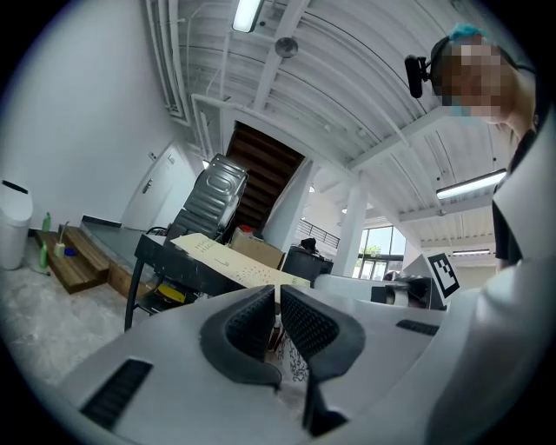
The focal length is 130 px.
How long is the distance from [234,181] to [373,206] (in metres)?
2.209

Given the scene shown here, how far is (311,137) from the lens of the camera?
4.817ft

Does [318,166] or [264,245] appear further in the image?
[318,166]

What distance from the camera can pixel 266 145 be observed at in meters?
1.723

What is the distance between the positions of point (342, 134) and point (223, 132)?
1676 mm

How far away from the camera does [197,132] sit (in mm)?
1741

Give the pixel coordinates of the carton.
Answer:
(234,262)

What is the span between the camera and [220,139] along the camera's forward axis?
198.0cm

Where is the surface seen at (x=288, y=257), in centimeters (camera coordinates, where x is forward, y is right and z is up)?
(155.9, 12.9, -43.2)

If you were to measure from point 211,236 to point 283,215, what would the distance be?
3.312 feet

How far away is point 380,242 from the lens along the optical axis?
4.512m

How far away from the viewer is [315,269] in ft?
5.183

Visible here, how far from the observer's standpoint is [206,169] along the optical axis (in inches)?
49.34

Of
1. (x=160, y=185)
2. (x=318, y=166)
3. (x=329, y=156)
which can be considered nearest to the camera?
(x=329, y=156)

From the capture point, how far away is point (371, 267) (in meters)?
4.492

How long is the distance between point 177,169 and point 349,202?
11.010 ft

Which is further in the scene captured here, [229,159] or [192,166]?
[192,166]

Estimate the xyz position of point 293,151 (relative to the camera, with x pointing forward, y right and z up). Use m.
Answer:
(1.782, 0.219, 1.040)
